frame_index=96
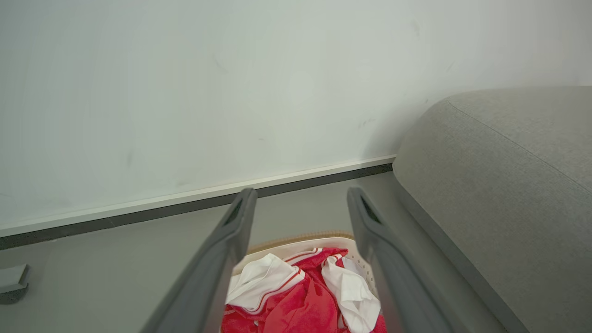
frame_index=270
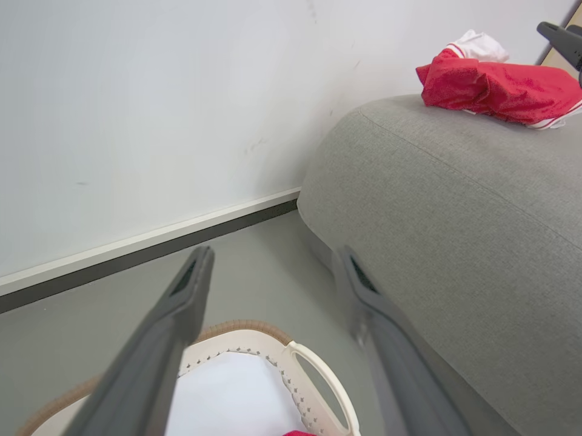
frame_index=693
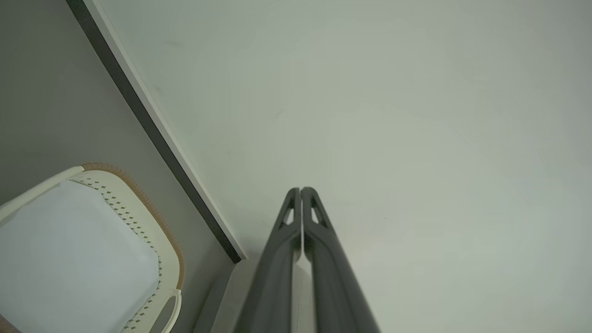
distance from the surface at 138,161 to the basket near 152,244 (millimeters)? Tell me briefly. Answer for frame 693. Around 244 mm, point to point.
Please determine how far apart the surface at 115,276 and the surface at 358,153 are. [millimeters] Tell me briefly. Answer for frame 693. Roughly 589 mm in a straight line.
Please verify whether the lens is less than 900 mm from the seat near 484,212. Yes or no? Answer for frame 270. yes
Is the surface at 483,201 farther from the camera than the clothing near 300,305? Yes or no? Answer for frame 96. yes
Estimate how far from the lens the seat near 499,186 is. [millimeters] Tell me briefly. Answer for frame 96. Somewhere near 376 mm.
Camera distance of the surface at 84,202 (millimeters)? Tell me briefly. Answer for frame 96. It's about 493 mm away.
